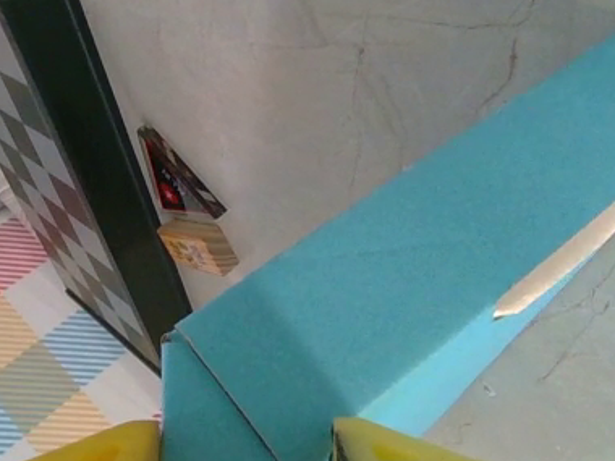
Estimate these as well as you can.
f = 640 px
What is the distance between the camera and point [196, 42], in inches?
Close to 11.1 in.
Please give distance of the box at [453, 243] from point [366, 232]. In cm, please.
Best guess: 1.6 cm.
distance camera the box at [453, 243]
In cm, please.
Around 11.7 cm.
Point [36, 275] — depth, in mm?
The camera is 848 mm from point [36, 275].
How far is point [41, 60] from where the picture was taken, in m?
About 0.334 m from the camera.
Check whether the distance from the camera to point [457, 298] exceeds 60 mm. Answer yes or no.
yes
